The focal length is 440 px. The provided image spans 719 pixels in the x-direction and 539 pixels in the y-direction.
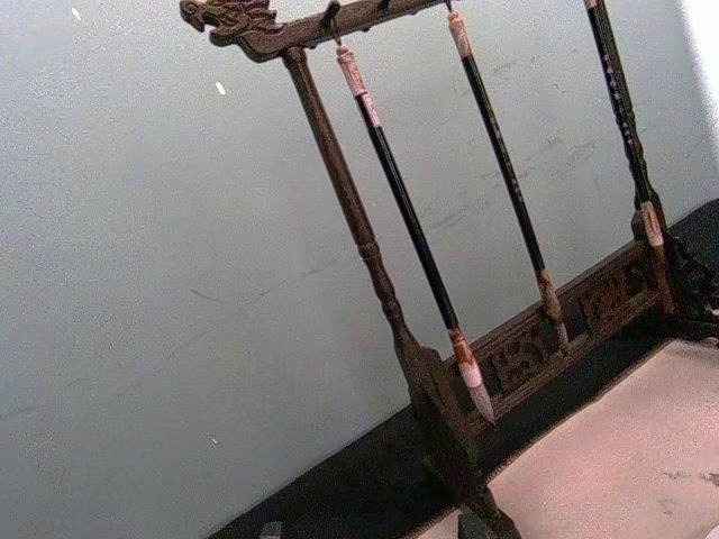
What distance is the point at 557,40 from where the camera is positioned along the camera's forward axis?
465 millimetres

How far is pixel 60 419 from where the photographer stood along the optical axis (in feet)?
1.190

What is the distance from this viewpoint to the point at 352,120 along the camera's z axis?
1.324ft

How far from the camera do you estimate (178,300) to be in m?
0.379

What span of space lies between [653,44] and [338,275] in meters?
0.459

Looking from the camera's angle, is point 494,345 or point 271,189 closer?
point 494,345

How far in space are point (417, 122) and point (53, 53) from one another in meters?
0.299

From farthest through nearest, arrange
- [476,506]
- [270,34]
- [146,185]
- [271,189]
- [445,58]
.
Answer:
[445,58], [271,189], [146,185], [476,506], [270,34]

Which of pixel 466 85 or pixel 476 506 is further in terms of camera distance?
pixel 466 85

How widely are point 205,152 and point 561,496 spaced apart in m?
0.348

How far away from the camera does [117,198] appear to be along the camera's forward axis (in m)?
0.349

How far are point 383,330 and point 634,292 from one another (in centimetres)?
22.4

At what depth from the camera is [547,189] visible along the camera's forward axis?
49.4 cm

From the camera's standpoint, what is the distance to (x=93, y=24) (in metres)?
0.324

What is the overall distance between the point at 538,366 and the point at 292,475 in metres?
0.282

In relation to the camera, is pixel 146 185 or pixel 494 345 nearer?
pixel 494 345

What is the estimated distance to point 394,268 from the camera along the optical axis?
444 mm

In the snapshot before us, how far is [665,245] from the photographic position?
1.055 feet

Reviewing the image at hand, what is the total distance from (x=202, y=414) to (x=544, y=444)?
0.291 metres

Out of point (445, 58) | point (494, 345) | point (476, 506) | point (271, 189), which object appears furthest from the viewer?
point (445, 58)

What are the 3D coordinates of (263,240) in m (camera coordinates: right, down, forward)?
(-0.087, -0.020, 0.395)

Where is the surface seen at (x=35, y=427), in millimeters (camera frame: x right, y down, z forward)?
(-266, 134, 357)

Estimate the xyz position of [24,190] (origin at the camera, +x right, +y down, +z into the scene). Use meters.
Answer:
(-0.252, -0.054, 0.327)
